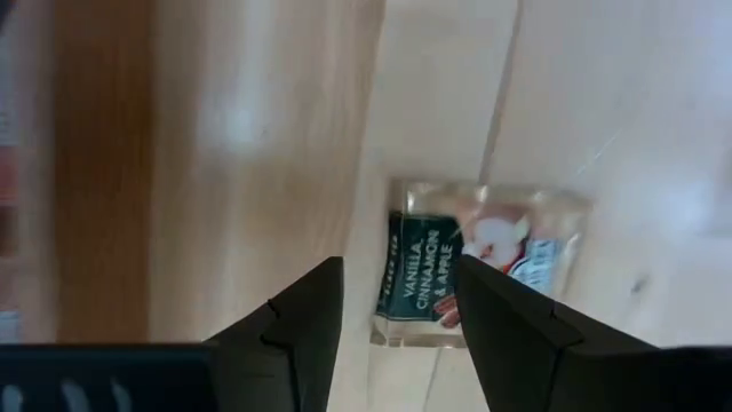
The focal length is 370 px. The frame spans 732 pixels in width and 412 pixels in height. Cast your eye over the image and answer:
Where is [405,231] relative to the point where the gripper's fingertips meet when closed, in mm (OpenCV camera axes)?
(3, -11, 25)

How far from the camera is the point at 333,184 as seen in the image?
13.4cm

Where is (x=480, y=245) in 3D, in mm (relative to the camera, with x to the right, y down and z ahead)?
(43, 14, 141)

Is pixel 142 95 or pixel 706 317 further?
pixel 706 317

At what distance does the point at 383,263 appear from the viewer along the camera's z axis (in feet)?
0.472

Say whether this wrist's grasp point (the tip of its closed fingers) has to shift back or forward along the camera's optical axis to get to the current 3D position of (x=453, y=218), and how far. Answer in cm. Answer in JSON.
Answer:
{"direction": "forward", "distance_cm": 2.7}

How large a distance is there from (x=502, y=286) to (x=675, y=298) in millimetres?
132

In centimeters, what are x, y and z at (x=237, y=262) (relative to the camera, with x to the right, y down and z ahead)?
(-4.9, 2.0, 14.0)

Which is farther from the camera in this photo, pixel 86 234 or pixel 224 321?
pixel 224 321

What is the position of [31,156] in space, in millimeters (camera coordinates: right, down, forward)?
(-104, -17, 114)

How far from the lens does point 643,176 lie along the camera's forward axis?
144mm

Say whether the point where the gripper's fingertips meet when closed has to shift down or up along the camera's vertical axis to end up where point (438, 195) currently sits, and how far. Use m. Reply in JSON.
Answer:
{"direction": "up", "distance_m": 0.024}

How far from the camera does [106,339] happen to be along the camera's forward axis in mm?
135

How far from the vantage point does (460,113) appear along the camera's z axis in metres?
0.132

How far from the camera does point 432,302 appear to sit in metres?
0.141

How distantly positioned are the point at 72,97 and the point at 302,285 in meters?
0.099

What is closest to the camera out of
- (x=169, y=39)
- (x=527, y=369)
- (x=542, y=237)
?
(x=527, y=369)

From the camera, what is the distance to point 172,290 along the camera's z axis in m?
0.140

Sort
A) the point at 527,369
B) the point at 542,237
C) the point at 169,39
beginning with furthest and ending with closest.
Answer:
the point at 542,237 > the point at 169,39 > the point at 527,369

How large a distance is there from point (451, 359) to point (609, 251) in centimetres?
8.0

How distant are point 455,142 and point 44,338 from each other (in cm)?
15.9

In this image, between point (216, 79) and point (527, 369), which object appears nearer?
point (527, 369)

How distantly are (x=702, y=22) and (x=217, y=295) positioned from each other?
0.203 metres

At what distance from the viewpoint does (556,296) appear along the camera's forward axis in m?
0.154

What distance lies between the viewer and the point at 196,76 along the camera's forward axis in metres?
0.122

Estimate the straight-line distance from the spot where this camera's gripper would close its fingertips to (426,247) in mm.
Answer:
29

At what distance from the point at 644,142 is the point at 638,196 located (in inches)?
0.84
